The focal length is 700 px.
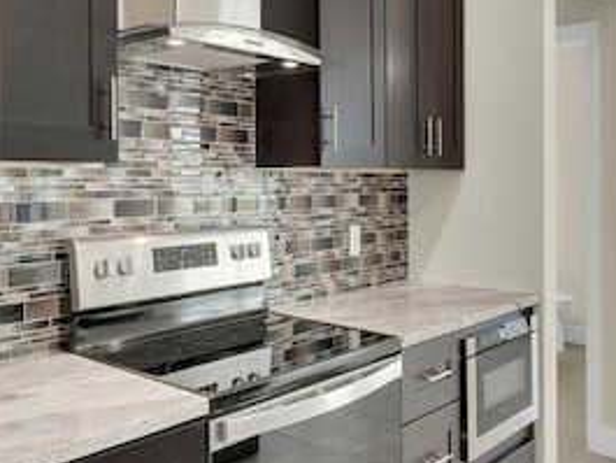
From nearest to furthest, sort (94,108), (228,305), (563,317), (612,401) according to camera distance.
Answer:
(94,108)
(228,305)
(612,401)
(563,317)

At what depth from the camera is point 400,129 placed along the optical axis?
259cm

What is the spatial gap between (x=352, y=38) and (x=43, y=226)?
118cm

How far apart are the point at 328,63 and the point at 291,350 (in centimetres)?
93

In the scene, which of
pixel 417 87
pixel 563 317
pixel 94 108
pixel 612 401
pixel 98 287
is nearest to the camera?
pixel 94 108

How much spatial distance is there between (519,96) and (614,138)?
44.5 inches

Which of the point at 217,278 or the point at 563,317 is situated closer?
the point at 217,278

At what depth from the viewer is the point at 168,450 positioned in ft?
4.69

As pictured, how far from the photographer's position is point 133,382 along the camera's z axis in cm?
162

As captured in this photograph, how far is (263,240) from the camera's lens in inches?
93.0

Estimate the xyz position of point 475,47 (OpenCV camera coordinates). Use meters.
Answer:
(0.70, -0.78, 2.90)

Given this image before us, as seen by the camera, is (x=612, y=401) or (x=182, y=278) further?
(x=612, y=401)

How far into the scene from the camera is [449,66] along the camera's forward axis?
2850 millimetres

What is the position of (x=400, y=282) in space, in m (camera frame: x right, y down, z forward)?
(0.41, 0.22, 3.13)

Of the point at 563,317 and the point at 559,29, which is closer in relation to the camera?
the point at 559,29

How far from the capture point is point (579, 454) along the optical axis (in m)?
3.73

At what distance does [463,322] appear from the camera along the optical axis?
2348mm

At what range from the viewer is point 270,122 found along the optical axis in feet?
7.84

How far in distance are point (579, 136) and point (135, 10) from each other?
4721 mm

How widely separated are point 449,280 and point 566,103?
337cm

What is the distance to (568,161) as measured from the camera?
5.73 m

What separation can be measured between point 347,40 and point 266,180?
571 millimetres

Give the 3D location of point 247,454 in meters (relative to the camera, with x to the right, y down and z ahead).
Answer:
(-0.14, 0.49, 1.60)
